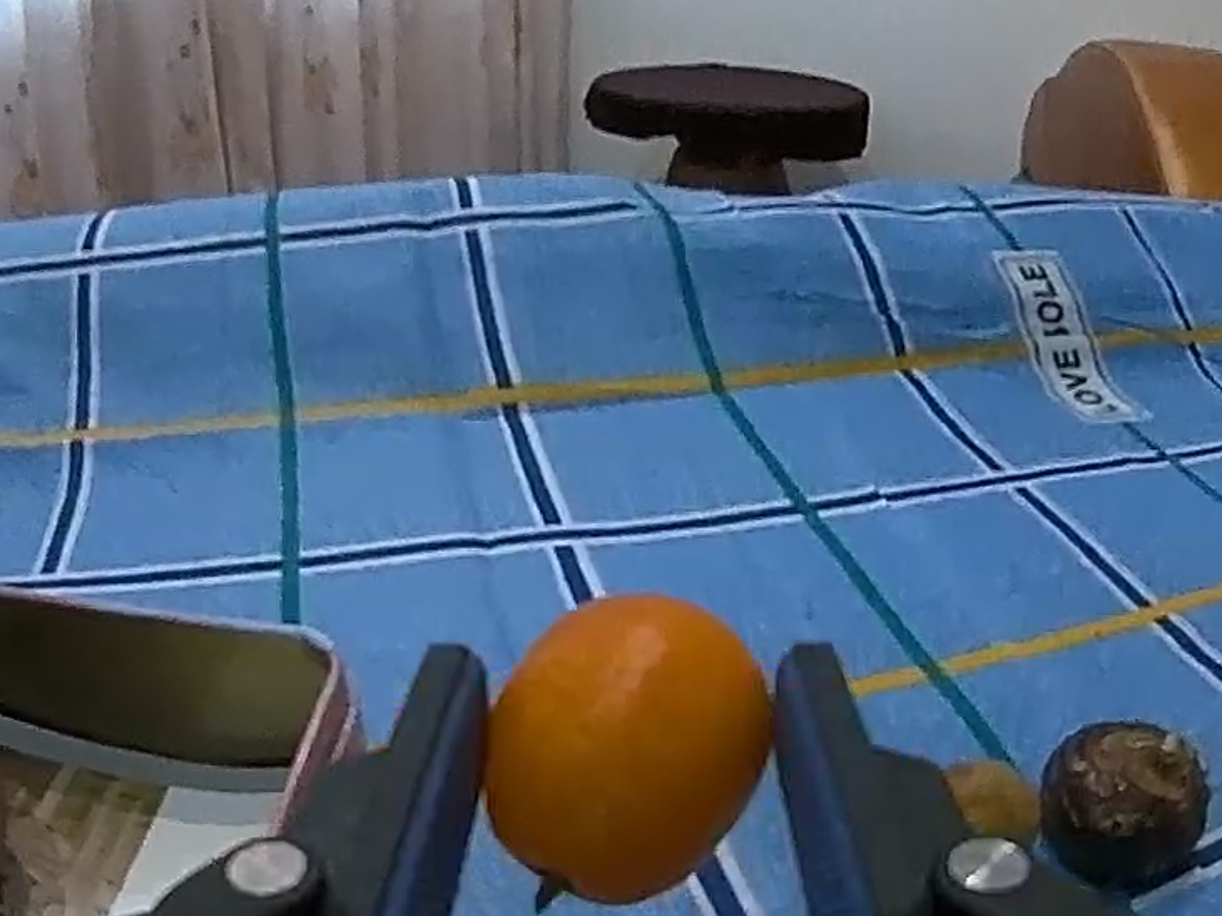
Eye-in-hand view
Sweeping your eyes right to left across the picture, which one do you see second, the dark wrinkled fruit at (1127,786) or the small orange at (626,748)?
=> the small orange
Would someone who claims the dark wrinkled fruit at (1127,786) lies left of the image centre be mistaken?
=> yes
